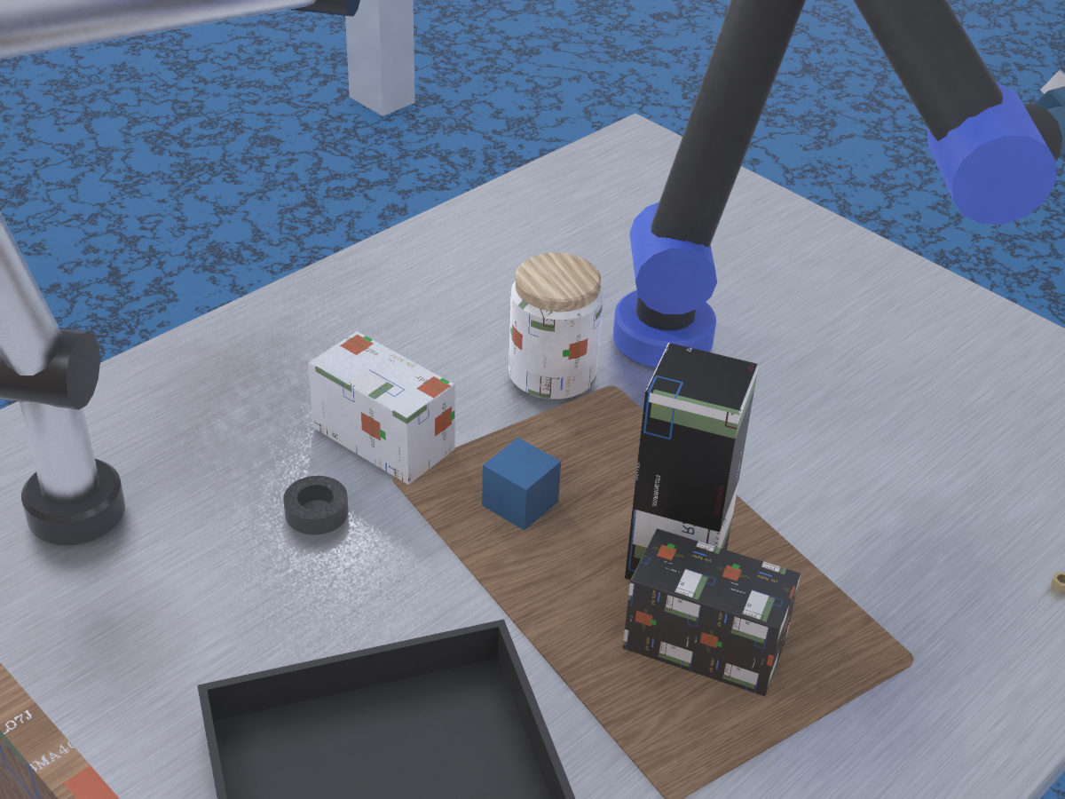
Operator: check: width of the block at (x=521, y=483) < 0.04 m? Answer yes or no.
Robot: no
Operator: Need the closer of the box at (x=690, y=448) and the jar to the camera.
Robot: the box
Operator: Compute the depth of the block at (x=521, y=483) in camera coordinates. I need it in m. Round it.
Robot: 1.3 m
